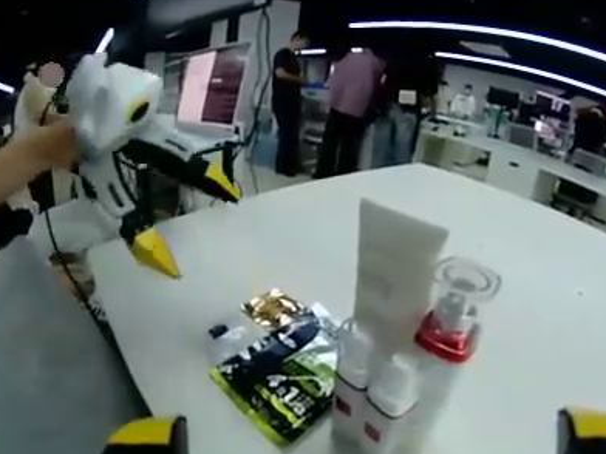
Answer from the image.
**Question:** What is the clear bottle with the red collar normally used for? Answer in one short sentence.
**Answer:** It is normally used to hold and dispense a liquid.

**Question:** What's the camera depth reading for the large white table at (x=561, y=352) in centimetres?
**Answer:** 28.9

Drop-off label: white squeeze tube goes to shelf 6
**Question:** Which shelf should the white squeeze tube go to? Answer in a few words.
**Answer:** Shelf 6

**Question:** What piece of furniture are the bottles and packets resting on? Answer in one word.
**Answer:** Table

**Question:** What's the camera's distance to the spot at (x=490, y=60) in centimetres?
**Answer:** 386.2

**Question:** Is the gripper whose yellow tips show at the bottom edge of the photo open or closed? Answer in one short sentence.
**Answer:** The gripper is open.

